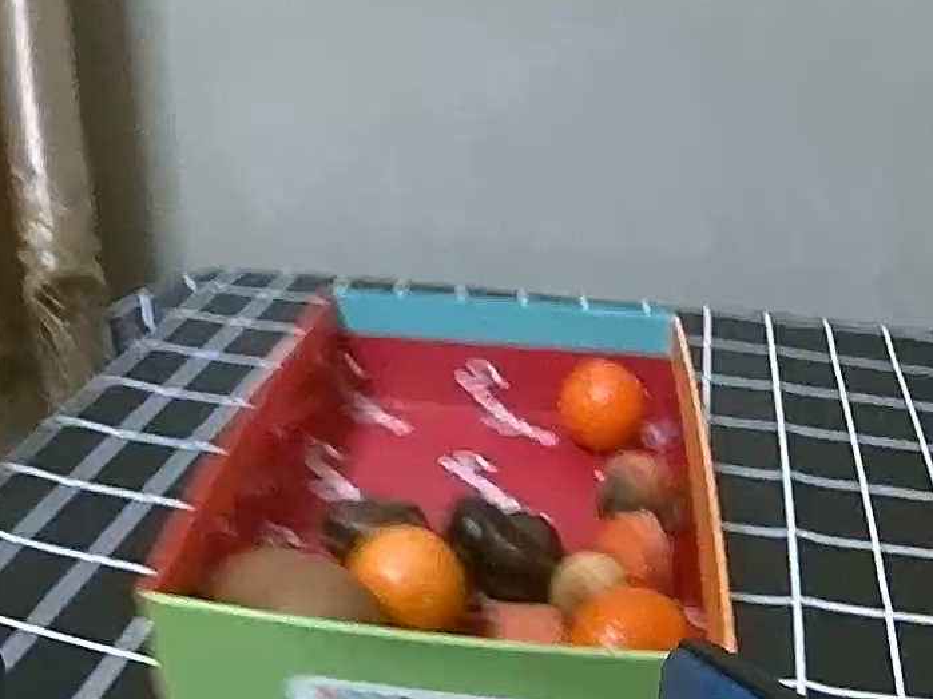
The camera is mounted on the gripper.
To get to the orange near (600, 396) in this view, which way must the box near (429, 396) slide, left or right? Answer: right
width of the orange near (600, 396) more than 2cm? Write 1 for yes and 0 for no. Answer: 1
